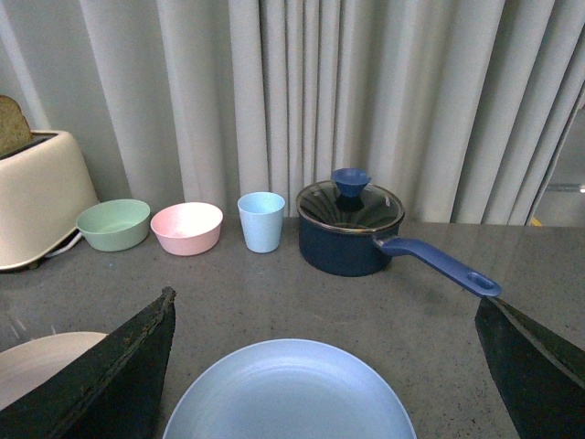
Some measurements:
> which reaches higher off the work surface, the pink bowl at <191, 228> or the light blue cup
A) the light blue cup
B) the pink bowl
A)
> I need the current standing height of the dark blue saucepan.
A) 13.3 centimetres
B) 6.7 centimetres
A)
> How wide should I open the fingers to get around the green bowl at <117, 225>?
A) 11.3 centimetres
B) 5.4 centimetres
A)
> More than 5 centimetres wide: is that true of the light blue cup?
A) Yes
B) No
A)
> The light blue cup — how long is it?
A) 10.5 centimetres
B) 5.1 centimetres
A)
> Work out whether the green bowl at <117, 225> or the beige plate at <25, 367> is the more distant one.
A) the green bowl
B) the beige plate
A)
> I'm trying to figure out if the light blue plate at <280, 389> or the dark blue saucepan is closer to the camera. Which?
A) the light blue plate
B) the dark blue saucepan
A)
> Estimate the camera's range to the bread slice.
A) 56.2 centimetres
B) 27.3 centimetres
A)
